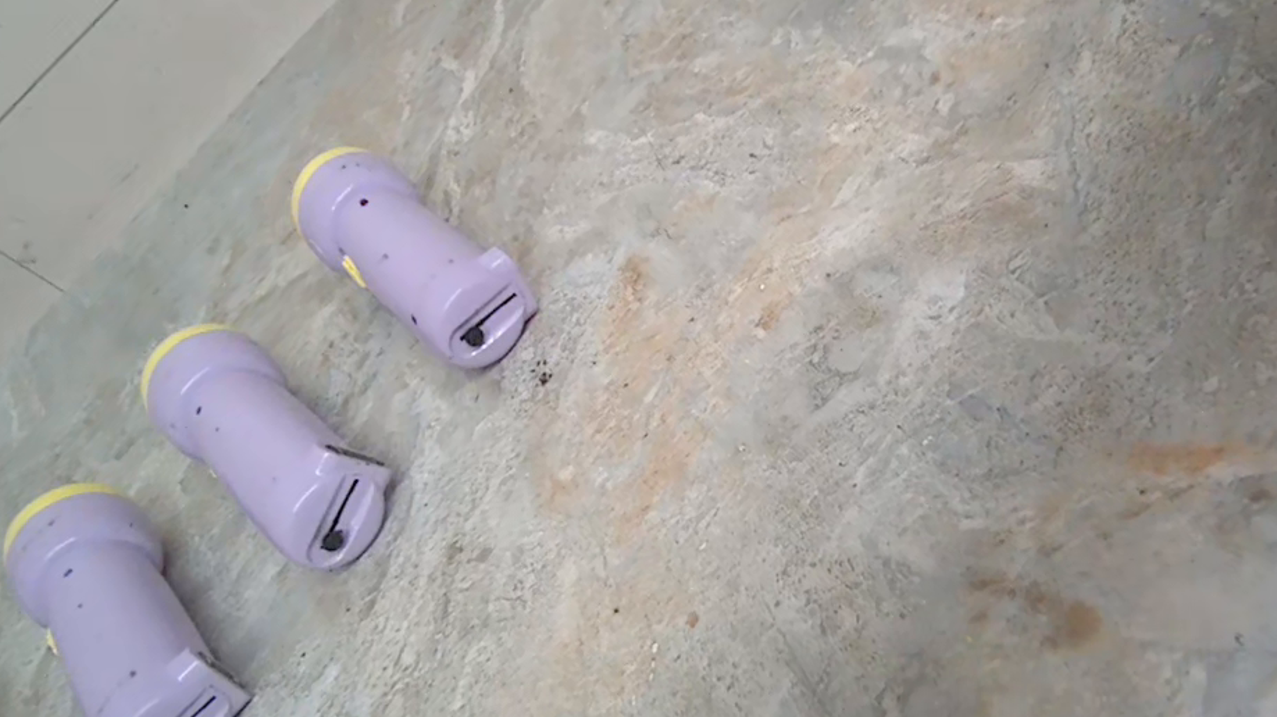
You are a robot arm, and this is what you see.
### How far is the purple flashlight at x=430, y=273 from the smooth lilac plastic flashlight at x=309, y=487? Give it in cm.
7.3

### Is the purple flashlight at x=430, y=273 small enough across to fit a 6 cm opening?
Yes.

